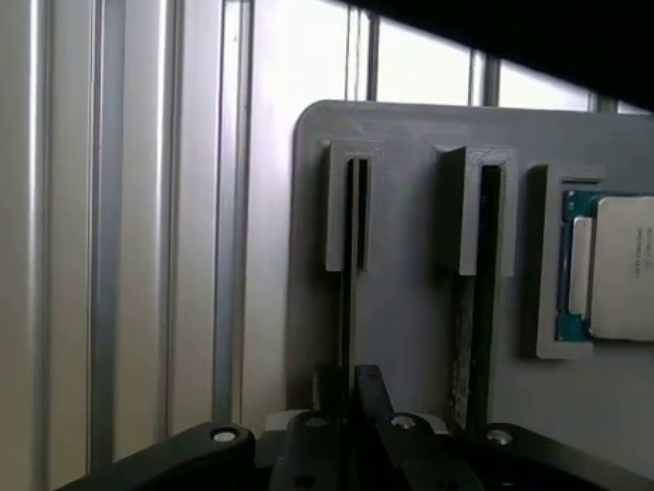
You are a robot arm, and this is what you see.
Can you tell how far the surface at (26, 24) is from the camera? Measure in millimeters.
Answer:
about 169 millimeters
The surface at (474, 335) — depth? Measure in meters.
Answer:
about 0.162 meters
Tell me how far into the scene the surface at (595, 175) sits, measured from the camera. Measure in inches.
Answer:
about 6.4 inches
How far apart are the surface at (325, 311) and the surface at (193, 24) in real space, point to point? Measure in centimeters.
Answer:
about 9.9 centimeters
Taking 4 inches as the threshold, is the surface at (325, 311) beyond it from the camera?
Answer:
yes
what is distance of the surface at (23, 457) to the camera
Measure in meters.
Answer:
about 0.176 meters
